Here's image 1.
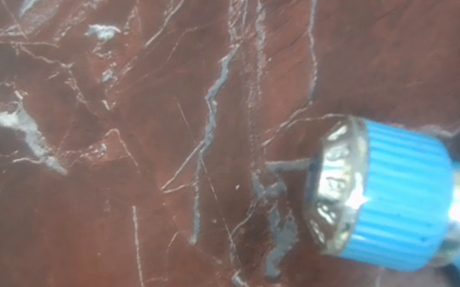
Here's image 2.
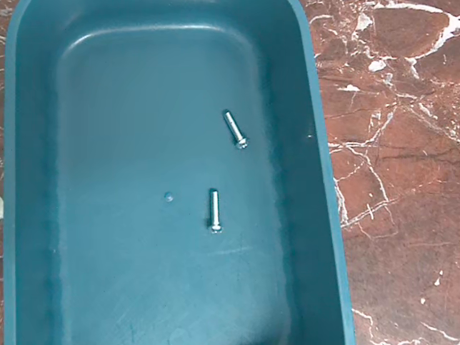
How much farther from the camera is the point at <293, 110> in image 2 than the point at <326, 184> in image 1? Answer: 7.5 inches
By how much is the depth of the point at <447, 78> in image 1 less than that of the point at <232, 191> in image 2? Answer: 7.4 inches
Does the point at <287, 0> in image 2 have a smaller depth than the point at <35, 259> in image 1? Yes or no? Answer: No
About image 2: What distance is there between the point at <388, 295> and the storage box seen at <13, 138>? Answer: Approx. 9.6 inches
